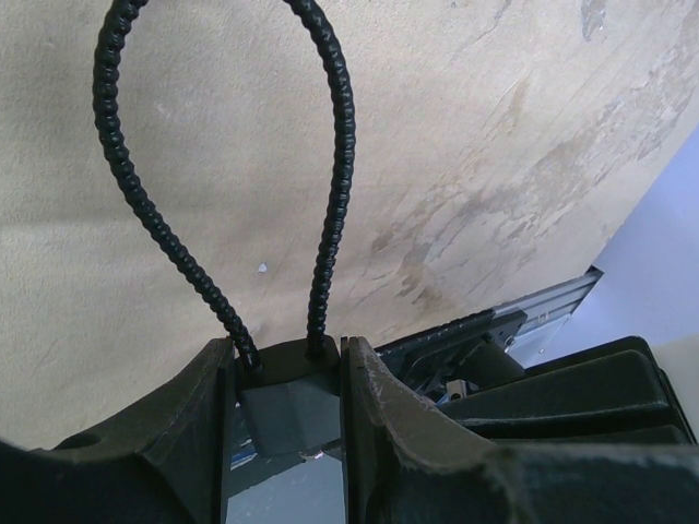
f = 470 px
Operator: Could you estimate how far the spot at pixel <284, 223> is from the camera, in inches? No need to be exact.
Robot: It's roughly 8 in from the lens.
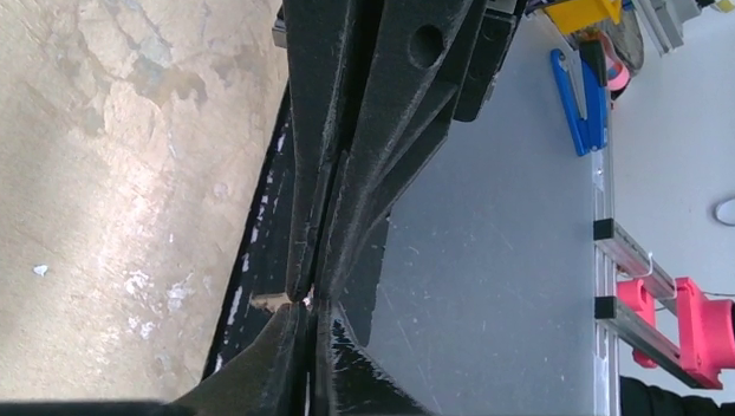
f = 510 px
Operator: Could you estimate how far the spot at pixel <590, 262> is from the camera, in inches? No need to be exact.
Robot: It's roughly 27 in from the lens.
